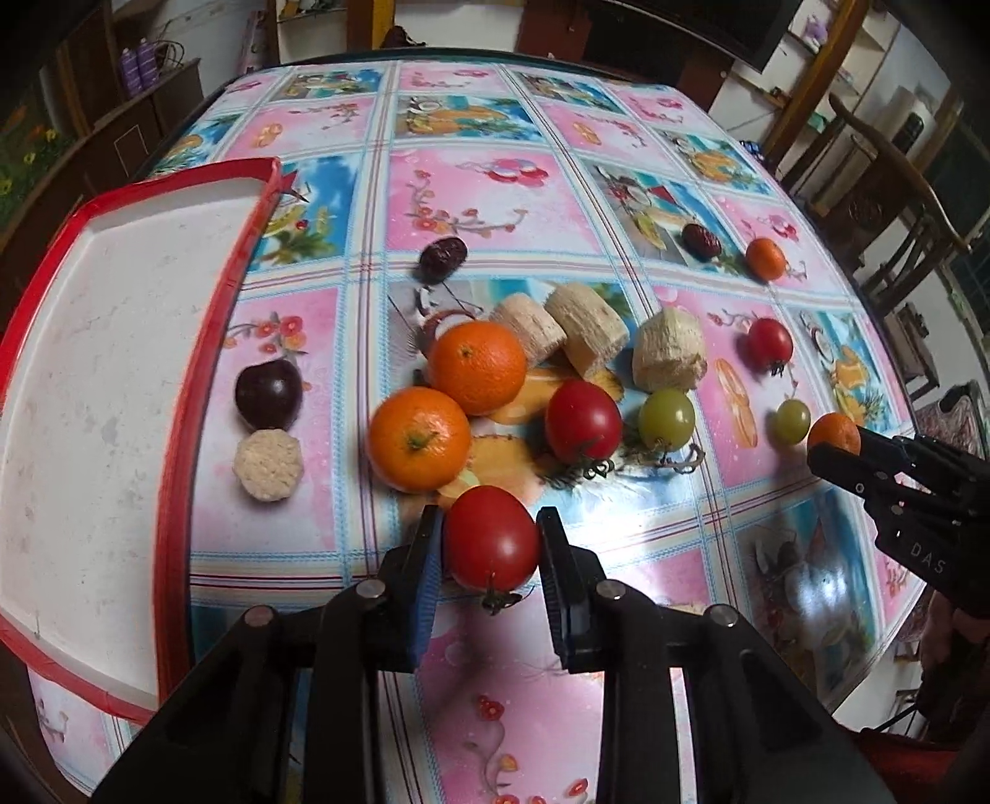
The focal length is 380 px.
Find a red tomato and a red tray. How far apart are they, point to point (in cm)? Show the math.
Red tomato: at (492, 538), depth ≈ 10.1 cm
Red tray: at (180, 396), depth ≈ 10.5 cm
Offset in the image plane ≈ 12.1 cm
Depth offset = 10.5 - 10.1 = 0.4 cm
Total distance = √(offset in the image plane² + depth offset²) = √(12.1² + 0.4²) = 12.1 cm
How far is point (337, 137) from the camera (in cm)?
22.5
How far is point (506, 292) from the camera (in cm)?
17.8
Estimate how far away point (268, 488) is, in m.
0.107
